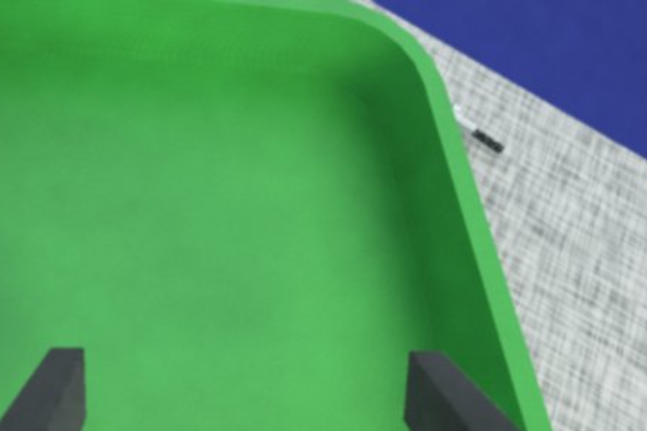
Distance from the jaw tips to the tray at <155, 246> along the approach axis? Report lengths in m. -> 0.055 meters
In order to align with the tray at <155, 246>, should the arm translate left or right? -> left
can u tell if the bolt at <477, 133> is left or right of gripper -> right
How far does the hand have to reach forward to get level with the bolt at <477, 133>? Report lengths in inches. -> 4.4 inches
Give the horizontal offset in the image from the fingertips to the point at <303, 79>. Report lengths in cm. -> 2.6 centimeters to the right
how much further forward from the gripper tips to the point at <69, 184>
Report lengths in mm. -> 62 millimeters
